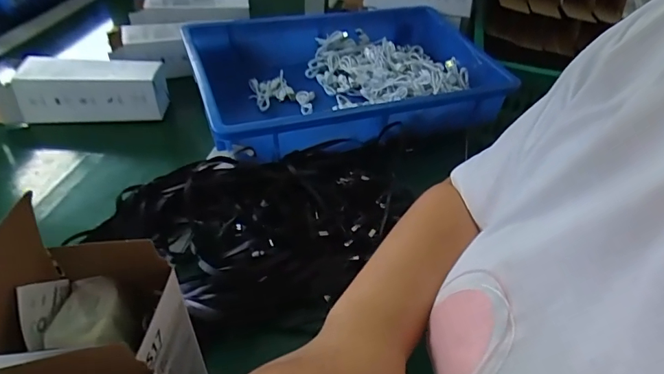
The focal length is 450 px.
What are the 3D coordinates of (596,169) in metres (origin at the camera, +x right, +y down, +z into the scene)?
(0.133, -0.009, 0.218)

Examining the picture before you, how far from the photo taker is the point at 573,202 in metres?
0.22

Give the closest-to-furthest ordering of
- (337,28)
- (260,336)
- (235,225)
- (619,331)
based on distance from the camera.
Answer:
1. (619,331)
2. (260,336)
3. (235,225)
4. (337,28)

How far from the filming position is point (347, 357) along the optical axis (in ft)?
0.71

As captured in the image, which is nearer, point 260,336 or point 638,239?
point 638,239

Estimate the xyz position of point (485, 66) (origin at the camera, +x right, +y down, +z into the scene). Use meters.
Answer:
(0.236, -0.185, 0.688)

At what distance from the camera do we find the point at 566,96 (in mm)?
264

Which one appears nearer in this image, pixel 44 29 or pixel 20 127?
pixel 20 127

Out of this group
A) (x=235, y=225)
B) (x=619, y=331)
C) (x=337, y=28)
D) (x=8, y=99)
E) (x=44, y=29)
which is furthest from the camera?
(x=44, y=29)

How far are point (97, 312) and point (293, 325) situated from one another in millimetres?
216

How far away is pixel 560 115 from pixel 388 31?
1.957 ft

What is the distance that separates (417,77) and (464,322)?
1.676ft

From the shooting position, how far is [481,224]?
1.143 ft

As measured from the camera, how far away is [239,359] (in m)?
0.40

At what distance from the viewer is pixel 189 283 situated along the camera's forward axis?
43.3 cm

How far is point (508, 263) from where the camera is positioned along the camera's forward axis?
22.9cm

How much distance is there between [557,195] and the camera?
0.757ft

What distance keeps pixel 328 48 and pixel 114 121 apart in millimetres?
344

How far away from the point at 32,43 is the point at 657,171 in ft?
3.21

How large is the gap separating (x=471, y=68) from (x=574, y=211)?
21.22 inches

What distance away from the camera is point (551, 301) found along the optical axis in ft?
0.68

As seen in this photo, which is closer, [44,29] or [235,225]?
[235,225]

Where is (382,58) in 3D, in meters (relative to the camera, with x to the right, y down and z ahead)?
(0.085, -0.209, 0.747)
